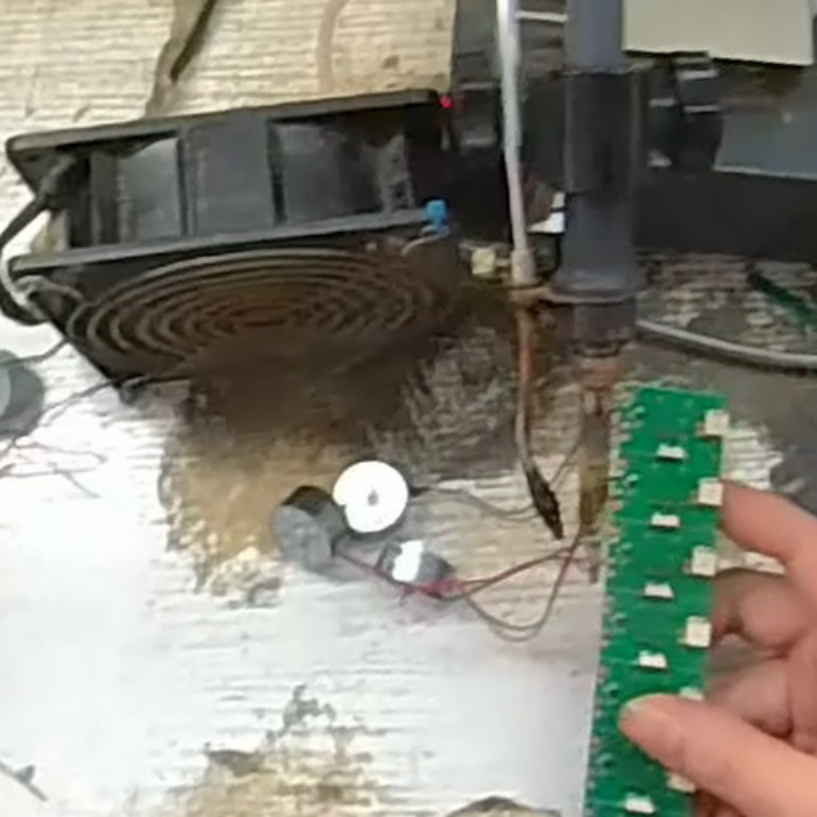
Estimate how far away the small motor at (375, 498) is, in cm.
40.8
